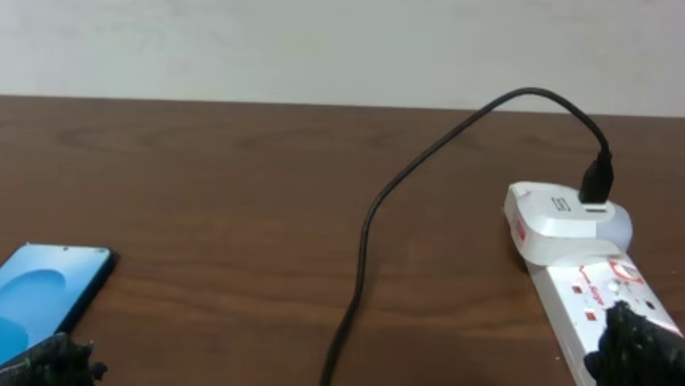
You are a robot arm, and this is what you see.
**What is the depth value of the surface at <417, 8>?**
Roughly 55.6 centimetres.

**Depth reading at the surface at <367, 291>?**
Roughly 35.3 centimetres.

**Say the depth of the surface at <647, 51>.**
Roughly 57.4 centimetres.

**Could you estimate how far the surface at <441, 348> is from the camera?**
Roughly 31.5 centimetres.

